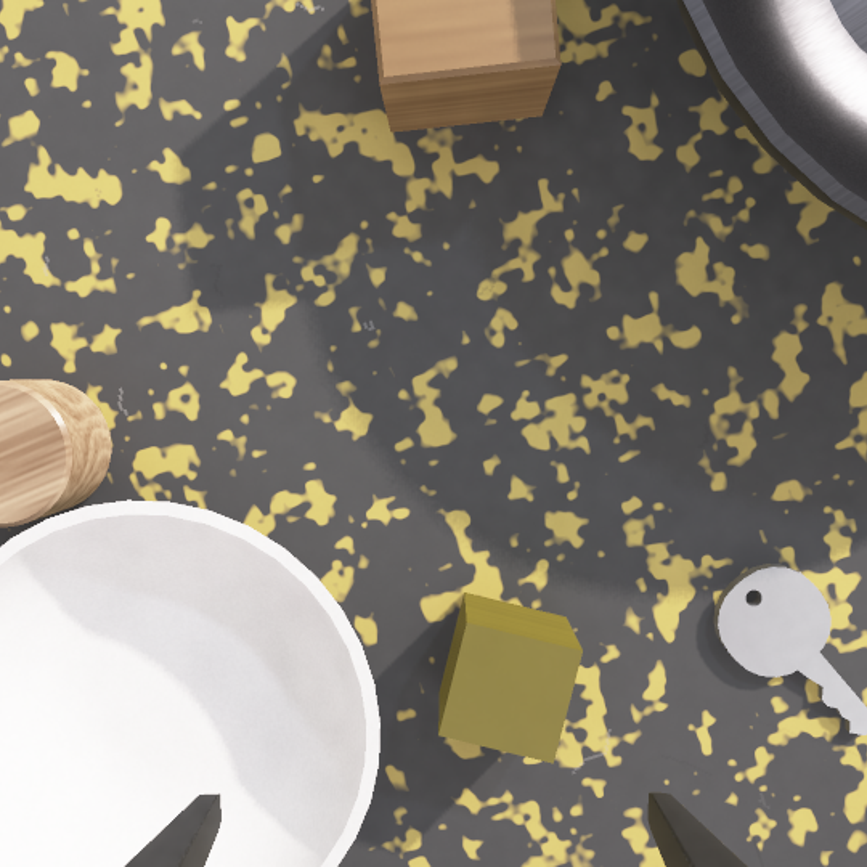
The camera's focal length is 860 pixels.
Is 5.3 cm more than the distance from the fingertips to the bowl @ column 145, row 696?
no
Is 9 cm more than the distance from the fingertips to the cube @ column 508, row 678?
yes
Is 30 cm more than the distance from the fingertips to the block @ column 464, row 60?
yes
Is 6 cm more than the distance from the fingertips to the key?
no
